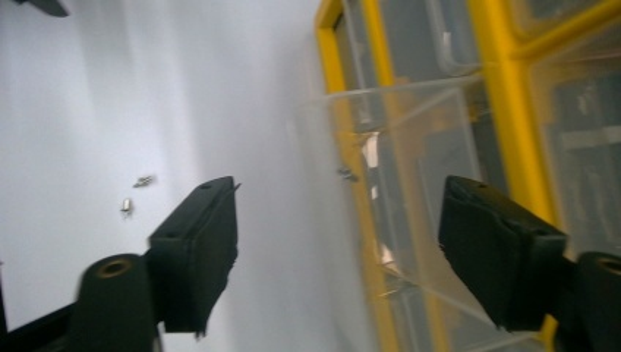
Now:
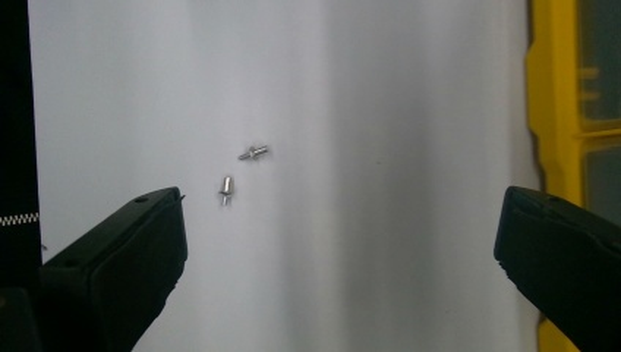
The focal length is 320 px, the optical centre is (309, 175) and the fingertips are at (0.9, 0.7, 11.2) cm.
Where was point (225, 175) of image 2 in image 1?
[124, 198]
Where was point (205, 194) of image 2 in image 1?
[112, 212]
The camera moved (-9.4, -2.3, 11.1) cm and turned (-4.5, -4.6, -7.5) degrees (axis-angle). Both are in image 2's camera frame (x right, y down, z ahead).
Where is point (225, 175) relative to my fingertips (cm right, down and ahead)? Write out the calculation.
In image 1: (124, 198)
Lens distortion: small
Without the rotation = (124, 198) rotated by (4.5, 4.6, 7.5) degrees = (157, 151)
Shift in x = 157 - 225 = -68 px
Pixels from centre = 157 - 309 = -152 px
Depth = (focal length * move right - pixels from centre * move ahead) / shift = (320 * (-9.4) - (-152) * 11.1) / (-68) = (-3008 - (-1687.2)) / (-68) = -1320.8 / (-68) = 19.4 cm
Right of the camera = (x - centre x) * depth / focal length = (225 - 309) * 19.4 / 320 = -5.1 cm
Down from the camera = (y - centre y) * depth / focal length = (175 - 175) * 19.4 / 320 = 0.0 cm
From the fingertips = (right, down, depth) - fingertips = (-5.1, 0.0, 19.4) - (0.9, 0.7, 11.2) = (-6.0, -0.7, 8.2) cm
Between the fingers? no
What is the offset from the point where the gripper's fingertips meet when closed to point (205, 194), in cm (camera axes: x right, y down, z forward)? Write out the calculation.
In image 1: (112, 212)
Lens distortion: small
Without the rotation = (112, 212) rotated by (4.5, 4.6, 7.5) degrees = (145, 163)
Shift in x = 145 - 205 = -60 px
Pixels from centre = 145 - 309 = -164 px
Depth = (focal length * move right - pixels from centre * move ahead) / shift = (320 * (-9.4) - (-164) * 11.1) / (-60) = (-3008 - (-1820.4)) / (-60) = -1187.6 / (-60) = 19.8 cm
Right of the camera = (x - centre x) * depth / focal length = (205 - 309) * 19.8 / 320 = -6.4 cm
Down from the camera = (y - centre y) * depth / focal length = (194 - 175) * 19.8 / 320 = 1.2 cm
From the fingertips = (right, down, depth) - fingertips = (-6.4, 1.2, 19.8) - (0.9, 0.7, 11.2) = (-7.3, 0.5, 8.6) cm
Between the fingers? no
